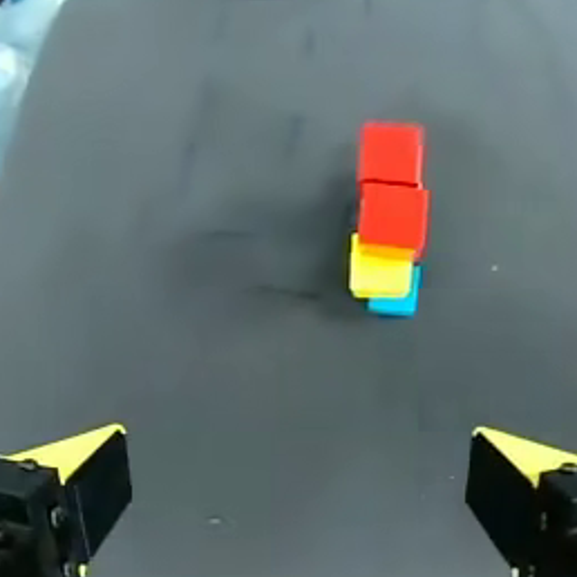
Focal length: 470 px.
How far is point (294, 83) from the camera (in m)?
0.367
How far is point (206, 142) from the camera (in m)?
0.367
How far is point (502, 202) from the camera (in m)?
0.324
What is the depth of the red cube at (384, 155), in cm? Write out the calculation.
True size: about 3.0 cm
Endpoints: (358, 155), (421, 155)
Size in the image = 421 - 358 = 63 px
Depth = focal length * true size / size in the image = 470 * 3.0 / 63 = 22.4 cm
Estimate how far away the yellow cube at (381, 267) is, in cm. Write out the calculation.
True size: about 3.3 cm
Endpoints: (350, 267), (412, 267)
Size in the image = 412 - 350 = 62 px
Depth = focal length * true size / size in the image = 470 * 3.3 / 62 = 25.0 cm
